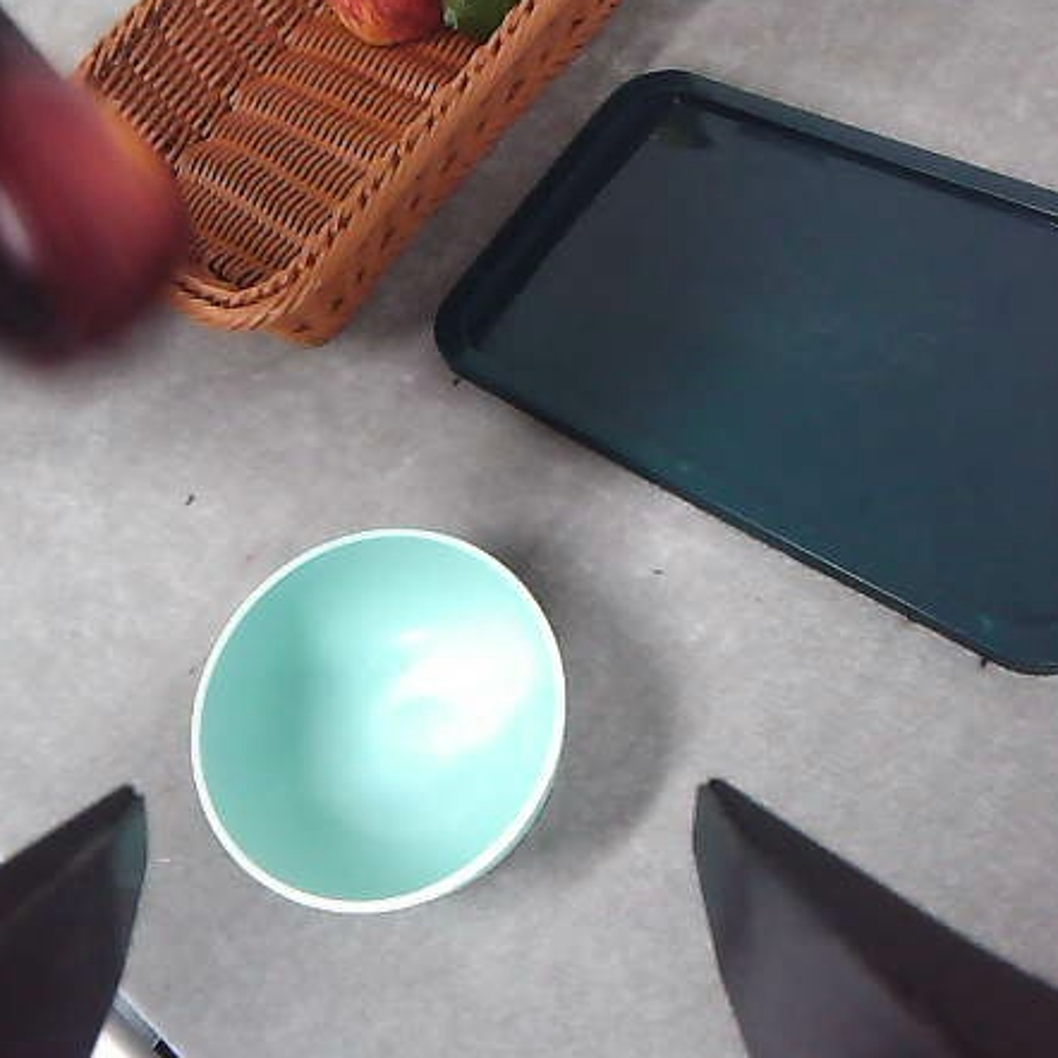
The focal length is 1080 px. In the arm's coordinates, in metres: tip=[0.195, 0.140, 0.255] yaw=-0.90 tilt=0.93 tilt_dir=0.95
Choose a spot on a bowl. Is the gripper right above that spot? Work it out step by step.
Bowl: at (379, 716)
Going straight down, the gripper lands at: (684, 1033)
Gap right in the picture ≈ -0.093 m
Gap up in the picture ≈ 0.103 m
Picture right, in the arm's axes = (cos(yaw), sin(yaw)) = (cos(-0.90), sin(-0.90)) = (0.622, -0.783)
Picture up, in the arm's axes = (-sin(yaw), cos(yaw)) = (0.783, 0.622)
Move = gap right × picture right + gap up × picture up = -0.093 × (0.622, -0.783) + 0.103 × (0.783, 0.622) = (0.023, 0.137) m
Target = tip + move = (0.195, 0.140) + (0.023, 0.137) = (0.218, 0.277) m
Distance to move = √(0.023² + 0.137²) = 0.139 m
Lined up (within 0.02 m)? 0.139 ≥ 0.02, so no
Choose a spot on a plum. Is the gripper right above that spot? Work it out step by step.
Plum: at (63, 185)
Going straight down, the gripper lands at: (684, 1033)
Gap right in the picture ≈ -0.057 m
Gap up in the picture ≈ 0.104 m
Picture right, in the arm's axes = (cos(yaw), sin(yaw)) = (cos(-0.90), sin(-0.90)) = (0.622, -0.783)
Picture up, in the arm's axes = (-sin(yaw), cos(yaw)) = (0.783, 0.622)
Move = gap right × picture right + gap up × picture up = -0.057 × (0.622, -0.783) + 0.104 × (0.783, 0.622) = (0.046, 0.109) m
Target = tip + move = (0.195, 0.140) + (0.046, 0.109) = (0.241, 0.249) m
Distance to move = √(0.046² + 0.109²) = 0.118 m
Lined up (within 0.02 m)? 0.118 ≥ 0.02, so no
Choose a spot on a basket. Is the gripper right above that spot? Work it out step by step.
Basket: at (319, 147)
Going straight down, the gripper lands at: (684, 1033)
Gap right in the picture ≈ -0.123 m
Gap up in the picture ≈ 0.381 m
Picture right, in the arm's axes = (cos(yaw), sin(yaw)) = (cos(-0.90), sin(-0.90)) = (0.622, -0.783)
Picture up, in the arm's axes = (-sin(yaw), cos(yaw)) = (0.783, 0.622)
Move = gap right × picture right + gap up × picture up = -0.123 × (0.622, -0.783) + 0.381 × (0.783, 0.622) = (0.222, 0.333) m
Target = tip + move = (0.195, 0.140) + (0.222, 0.333) = (0.417, 0.473) m
Distance to move = √(0.222² + 0.333²) = 0.400 m
Lined up (within 0.02 m)? 0.400 ≥ 0.02, so no
